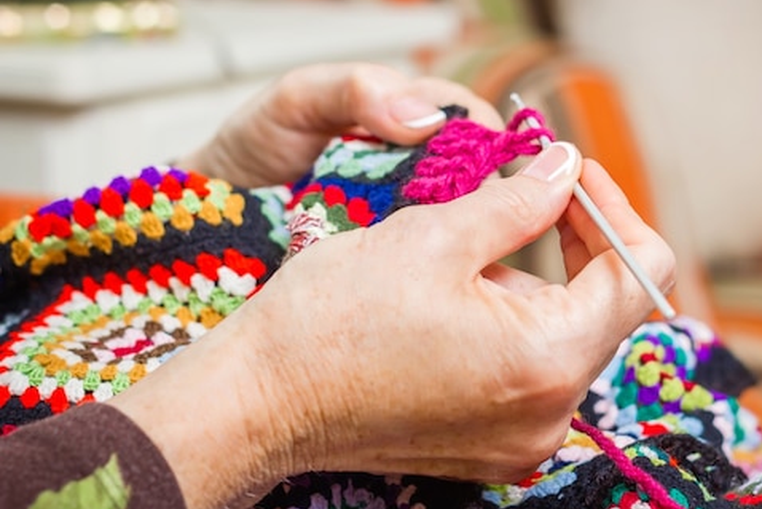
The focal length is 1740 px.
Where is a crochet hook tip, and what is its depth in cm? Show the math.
Position in the image: (609, 232)
Opposite edges: (510, 93), (671, 318)
Size in the image = √((671 - 510)² + (318 - 93)²) = 277 px
Real size ≈ 8.8 cm
Distance from the camera = focal length · real size / size in the image = 1740 · 8.8 / 277 = 55.3 cm
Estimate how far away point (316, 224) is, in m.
0.59
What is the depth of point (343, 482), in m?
0.58
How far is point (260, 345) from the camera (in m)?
0.54
